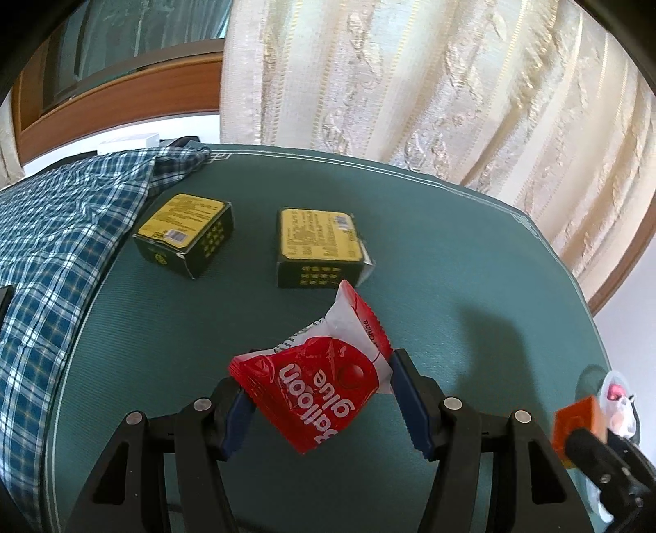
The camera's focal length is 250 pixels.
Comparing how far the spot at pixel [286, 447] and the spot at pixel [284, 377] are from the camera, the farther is the spot at pixel [286, 447].
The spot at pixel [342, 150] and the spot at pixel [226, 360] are 40.8 cm apart.
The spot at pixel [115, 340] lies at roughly 13.6 cm from the camera.
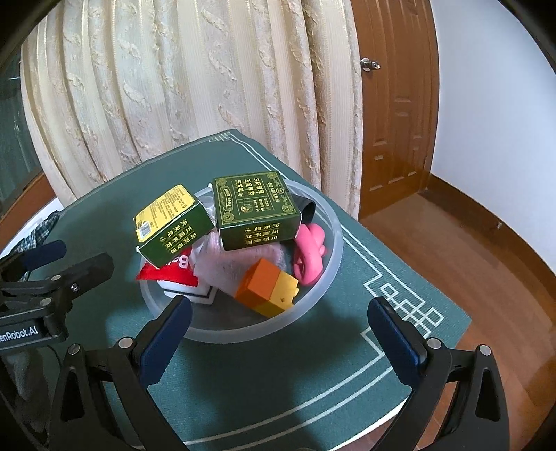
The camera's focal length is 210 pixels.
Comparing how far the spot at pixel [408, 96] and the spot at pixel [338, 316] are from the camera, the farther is the spot at pixel [408, 96].
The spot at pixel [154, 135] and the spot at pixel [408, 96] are 133.0 cm apart.
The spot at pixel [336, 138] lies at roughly 67.1 cm from the camera.
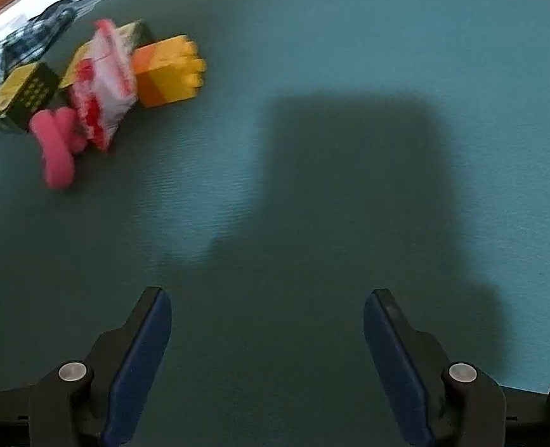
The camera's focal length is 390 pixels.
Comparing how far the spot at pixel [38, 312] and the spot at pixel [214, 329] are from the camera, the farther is the spot at pixel [38, 312].
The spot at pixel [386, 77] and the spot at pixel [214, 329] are 16.1 cm apart.
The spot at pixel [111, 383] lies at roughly 7.2 cm from the camera.
